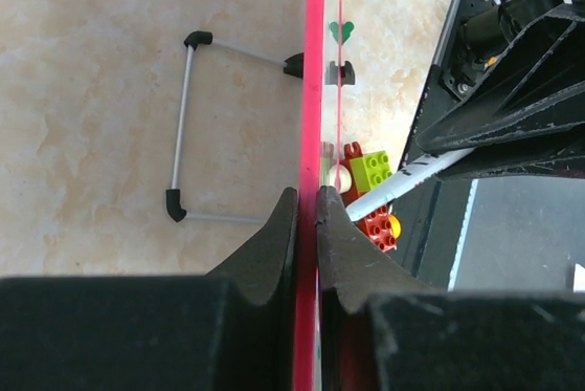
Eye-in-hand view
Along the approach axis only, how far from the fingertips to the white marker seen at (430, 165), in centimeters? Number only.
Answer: 4.0
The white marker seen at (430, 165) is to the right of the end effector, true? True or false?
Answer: True
